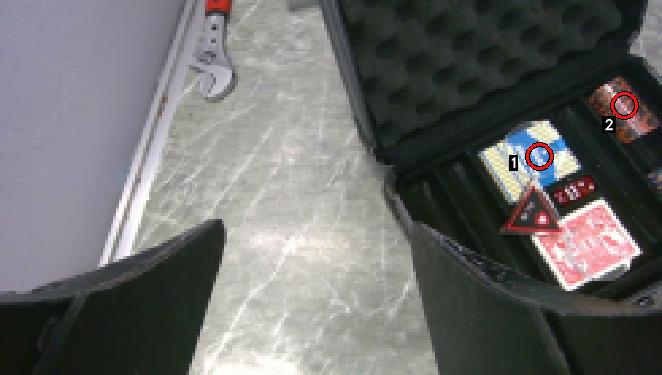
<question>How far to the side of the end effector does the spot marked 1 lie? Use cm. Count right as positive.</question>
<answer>23.1</answer>
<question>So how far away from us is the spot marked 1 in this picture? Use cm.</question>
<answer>36.3</answer>
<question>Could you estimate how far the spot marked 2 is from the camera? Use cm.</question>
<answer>36.1</answer>
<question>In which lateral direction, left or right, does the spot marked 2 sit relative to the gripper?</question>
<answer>right</answer>
